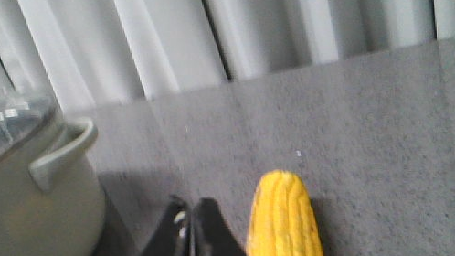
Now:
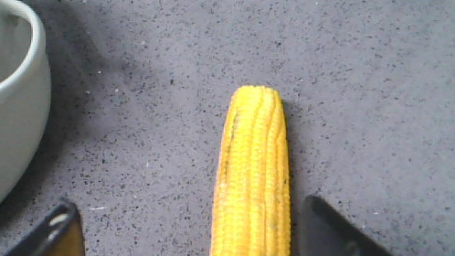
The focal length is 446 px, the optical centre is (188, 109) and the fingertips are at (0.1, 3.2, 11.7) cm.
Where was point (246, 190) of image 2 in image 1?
[270, 229]
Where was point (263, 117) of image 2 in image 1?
[283, 185]
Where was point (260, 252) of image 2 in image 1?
out of view
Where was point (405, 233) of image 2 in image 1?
out of view
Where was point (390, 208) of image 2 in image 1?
[438, 254]
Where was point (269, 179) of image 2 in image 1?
[292, 222]
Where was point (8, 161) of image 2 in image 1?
[62, 251]
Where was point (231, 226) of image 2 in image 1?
out of view
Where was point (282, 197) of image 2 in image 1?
[310, 237]
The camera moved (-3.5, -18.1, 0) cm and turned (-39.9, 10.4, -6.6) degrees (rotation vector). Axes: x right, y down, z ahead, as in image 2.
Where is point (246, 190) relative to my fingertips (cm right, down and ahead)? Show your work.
Same point in image 1: (270, 229)
Lens distortion: small
Without the rotation = (270, 229) rotated by (39.9, -10.4, 6.6) degrees = (192, -93)
Disparity in y = -93 - 190 = -283 px
Pixels from centre = -93 - 109 = -202 px
Depth = (focal length · move down - pixels from centre · move ahead) / disparity = (446 · (-18.1) - (-202) · 0) / (-283) = (-8072.6 - 0) / (-283) = -8072.6 / (-283) = 28.5 cm
Right of the camera = (x - centre x) · depth / focal length = (246 - 188) · 28.5 / 446 = 3.7 cm
Down from the camera = (y - centre y) · depth / focal length = (190 - 109) · 28.5 / 446 = 5.2 cm
From the fingertips = (right, down, depth) - fingertips = (3.7, 5.2, 28.5) - (0.1, 3.2, 11.7) = (3.6, 2.0, 16.8) cm
Between the fingers? no
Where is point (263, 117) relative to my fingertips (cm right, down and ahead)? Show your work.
Same point in image 1: (283, 185)
Lens distortion: small
Without the rotation = (283, 185) rotated by (39.9, -10.4, 6.6) degrees = (214, -142)
Disparity in y = -142 - 117 = -259 px
Pixels from centre = -142 - 109 = -251 px
Depth = (focal length · move down - pixels from centre · move ahead) / disparity = (446 · (-18.1) - (-251) · 0) / (-259) = (-8072.6 - 0) / (-259) = -8072.6 / (-259) = 31.2 cm
Right of the camera = (x - centre x) · depth / focal length = (263 - 188) · 31.2 / 446 = 5.2 cm
Down from the camera = (y - centre y) · depth / focal length = (117 - 109) · 31.2 / 446 = 0.6 cm
From the fingertips = (right, down, depth) - fingertips = (5.2, 0.6, 31.2) - (0.1, 3.2, 11.7) = (5.1, -2.6, 19.5) cm
Between the fingers? no
